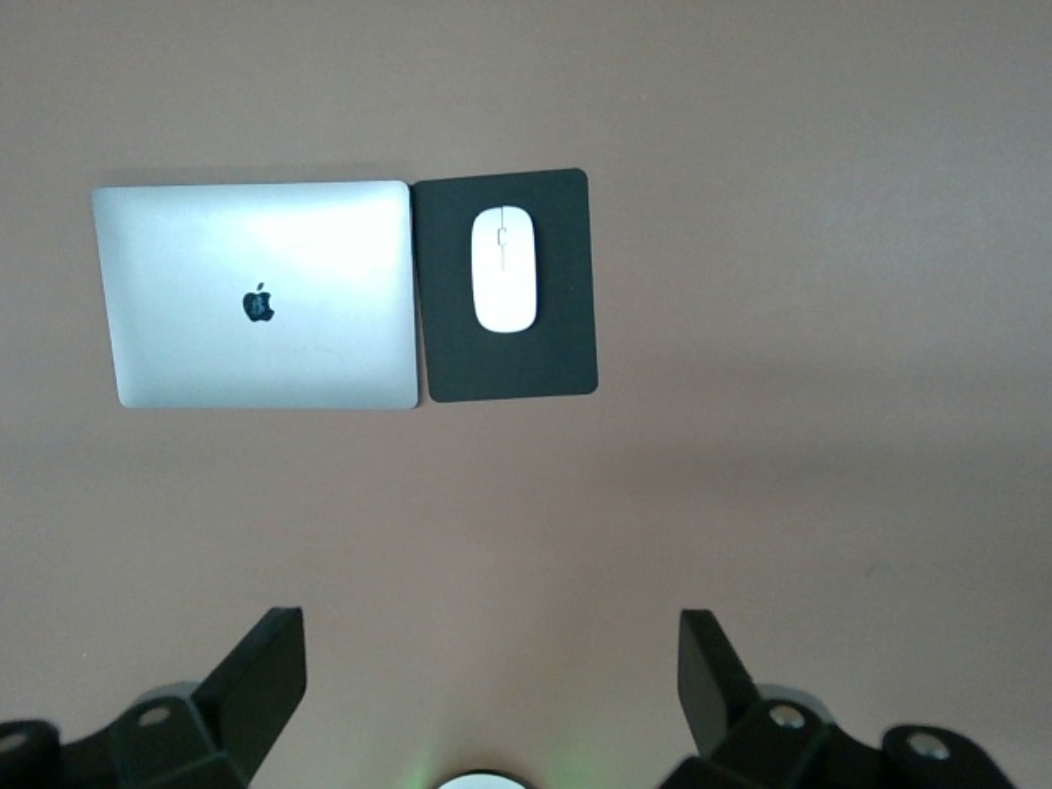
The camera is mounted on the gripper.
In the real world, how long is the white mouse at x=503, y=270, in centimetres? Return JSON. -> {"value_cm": 11.5}
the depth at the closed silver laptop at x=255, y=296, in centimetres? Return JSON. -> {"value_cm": 60.4}
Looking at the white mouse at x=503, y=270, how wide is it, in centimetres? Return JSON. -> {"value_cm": 5.9}
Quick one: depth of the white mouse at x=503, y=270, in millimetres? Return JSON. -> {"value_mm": 589}
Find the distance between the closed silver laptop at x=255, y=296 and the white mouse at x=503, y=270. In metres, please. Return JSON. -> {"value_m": 0.238}
